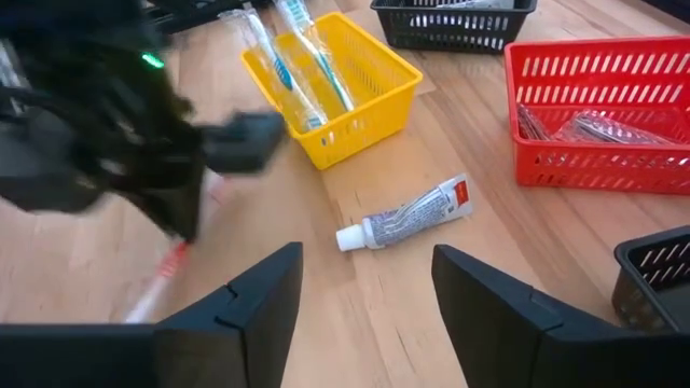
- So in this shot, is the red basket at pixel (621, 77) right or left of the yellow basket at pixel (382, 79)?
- right
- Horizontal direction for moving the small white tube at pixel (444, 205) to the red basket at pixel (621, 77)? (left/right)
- right
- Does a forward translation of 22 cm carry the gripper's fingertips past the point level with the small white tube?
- yep
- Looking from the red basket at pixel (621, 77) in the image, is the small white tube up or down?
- down
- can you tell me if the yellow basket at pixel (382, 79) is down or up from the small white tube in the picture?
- up
